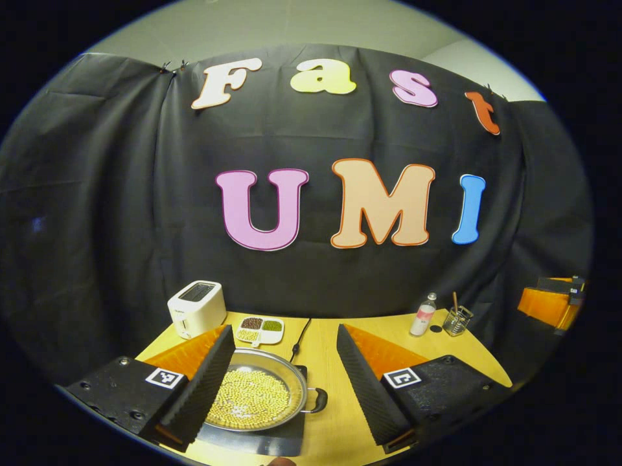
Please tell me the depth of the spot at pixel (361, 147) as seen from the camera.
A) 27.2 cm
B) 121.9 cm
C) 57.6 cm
C
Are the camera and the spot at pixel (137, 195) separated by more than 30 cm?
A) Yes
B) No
A
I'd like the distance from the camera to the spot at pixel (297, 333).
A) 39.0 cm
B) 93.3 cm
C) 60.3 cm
C
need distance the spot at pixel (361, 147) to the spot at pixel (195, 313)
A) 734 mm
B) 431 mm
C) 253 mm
A
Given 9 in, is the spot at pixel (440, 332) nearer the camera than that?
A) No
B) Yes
A
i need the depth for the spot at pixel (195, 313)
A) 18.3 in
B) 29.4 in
A
